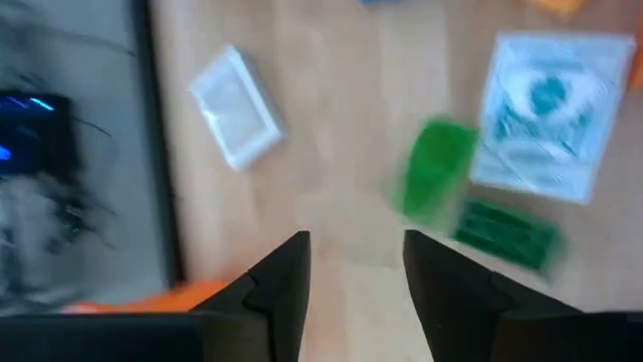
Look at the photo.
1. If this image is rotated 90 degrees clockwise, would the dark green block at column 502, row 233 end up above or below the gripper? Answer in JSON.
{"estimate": "below"}
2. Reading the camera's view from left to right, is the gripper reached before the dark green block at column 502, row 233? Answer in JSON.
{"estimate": "yes"}
